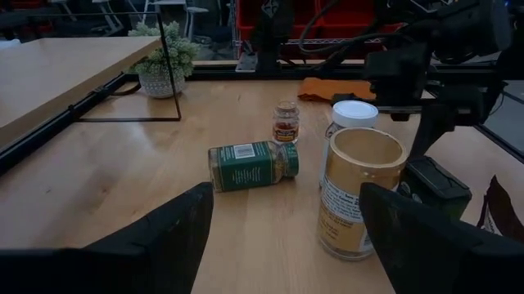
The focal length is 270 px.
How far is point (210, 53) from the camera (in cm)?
300.0
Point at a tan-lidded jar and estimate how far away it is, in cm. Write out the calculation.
Position in the image: (366, 153)
Edge pixels: (338, 257), (373, 129)
Apparent size = sqrt((373 - 338)^2 + (257 - 129)^2) = 133 px
Actual size ≈ 11.8 cm
Distance = focal length * actual size / apparent size = 270 * 11.8 / 133 = 24.0 cm
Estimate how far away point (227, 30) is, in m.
2.89
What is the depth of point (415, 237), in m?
0.07
